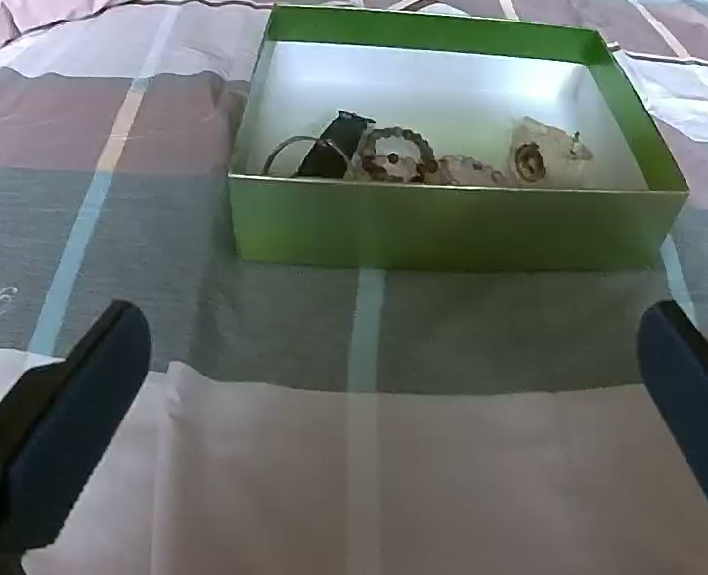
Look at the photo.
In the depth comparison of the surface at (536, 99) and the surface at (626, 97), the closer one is the surface at (626, 97).
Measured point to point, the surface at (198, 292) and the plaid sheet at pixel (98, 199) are 4.4 in apart.
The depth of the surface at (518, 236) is 13.6 in.
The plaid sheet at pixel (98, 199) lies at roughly 15.2 in from the camera.
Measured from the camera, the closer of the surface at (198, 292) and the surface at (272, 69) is the surface at (198, 292).
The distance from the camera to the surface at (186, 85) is 18.7 in.
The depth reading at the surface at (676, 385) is 3.8 in.
